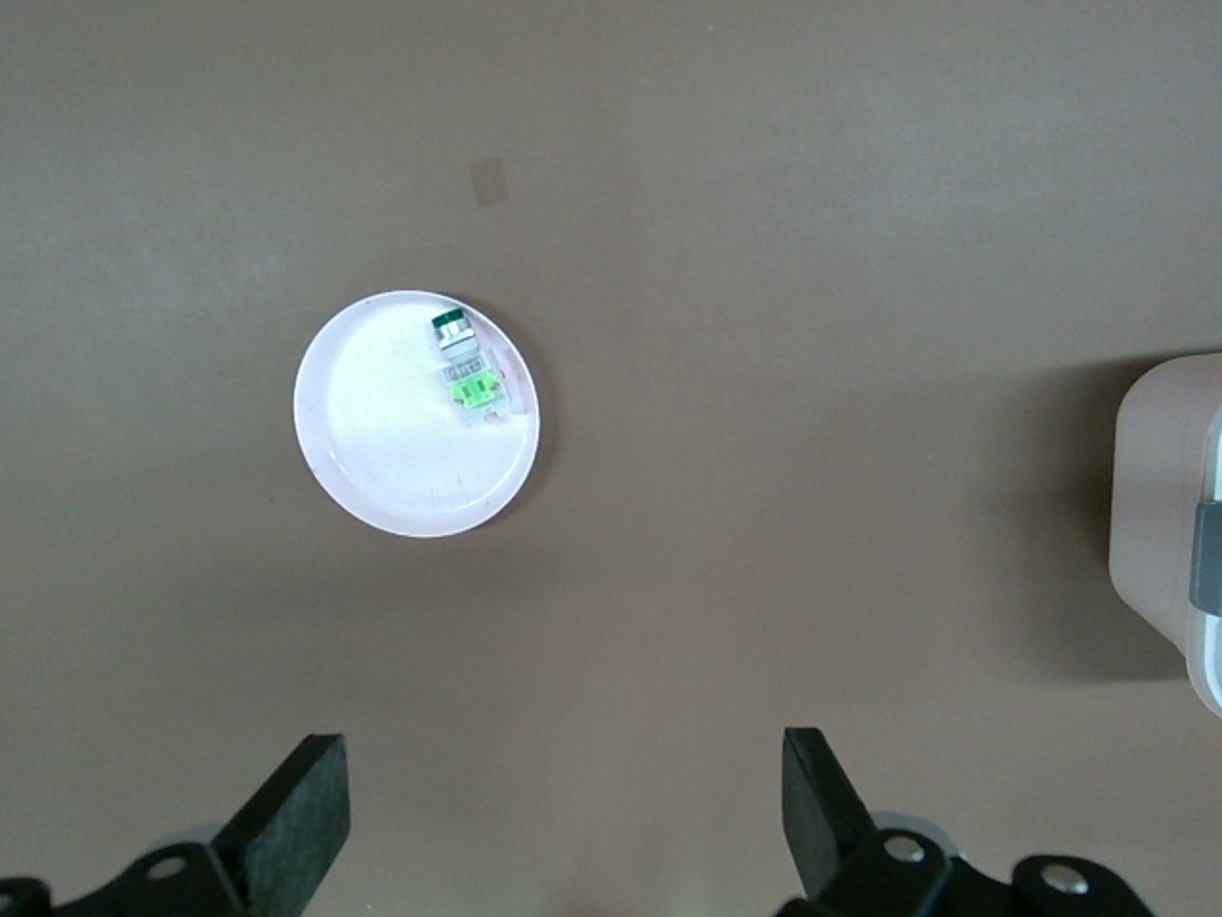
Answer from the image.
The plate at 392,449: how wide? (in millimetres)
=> 183 mm wide.
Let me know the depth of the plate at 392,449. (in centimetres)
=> I'd say 57.2 cm.
